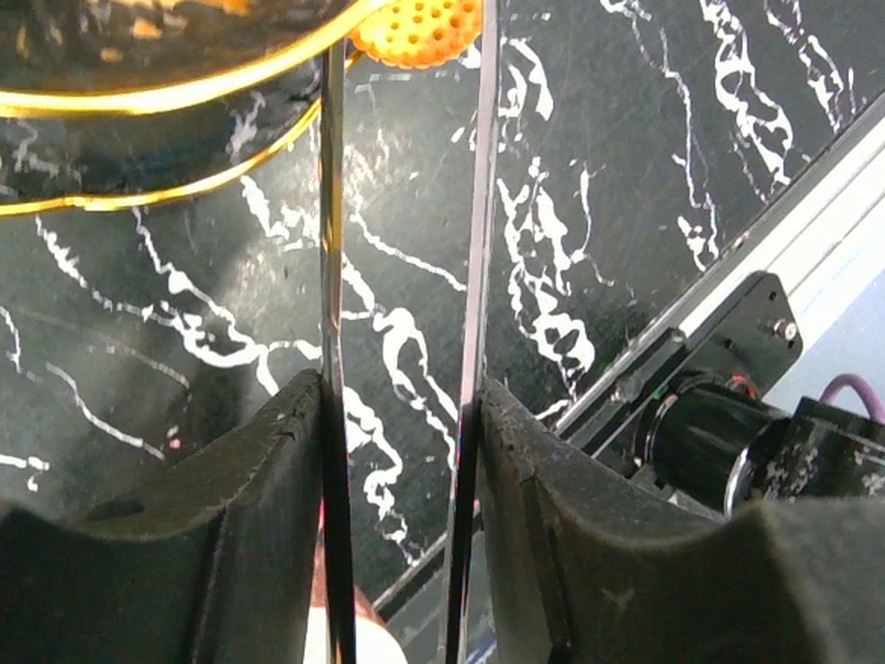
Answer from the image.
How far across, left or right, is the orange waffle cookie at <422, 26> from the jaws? right 5 mm
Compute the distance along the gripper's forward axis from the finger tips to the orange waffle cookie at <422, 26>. 53 mm
